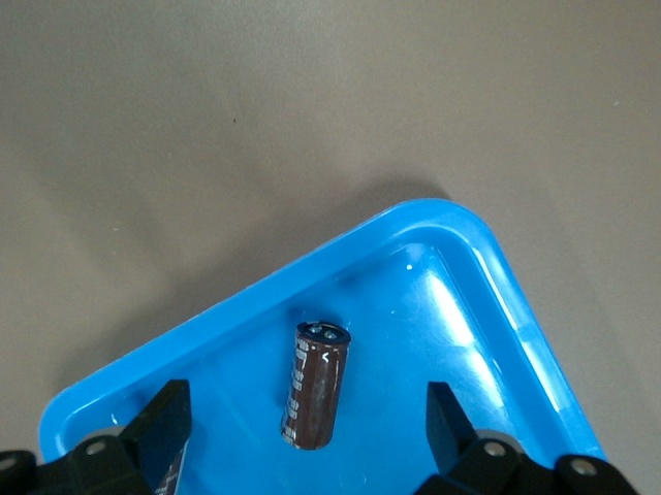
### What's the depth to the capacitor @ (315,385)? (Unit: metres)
0.197

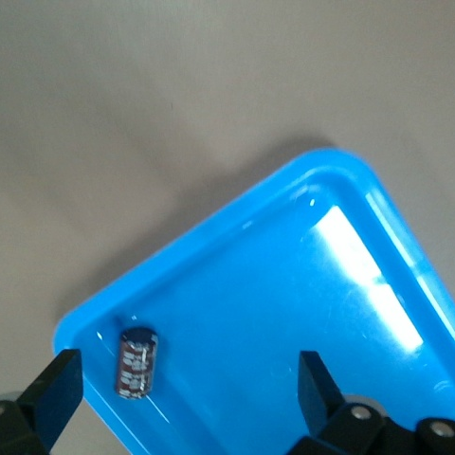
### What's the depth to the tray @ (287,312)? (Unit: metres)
0.282

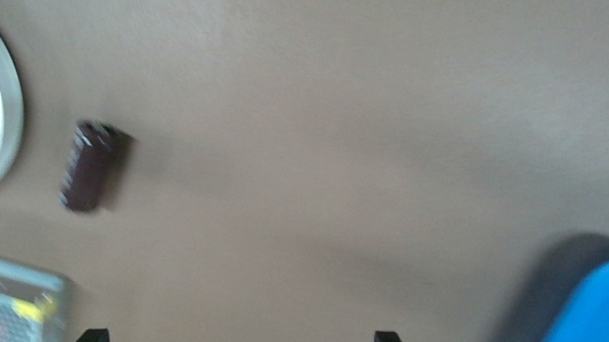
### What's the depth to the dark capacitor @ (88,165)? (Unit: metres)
0.304

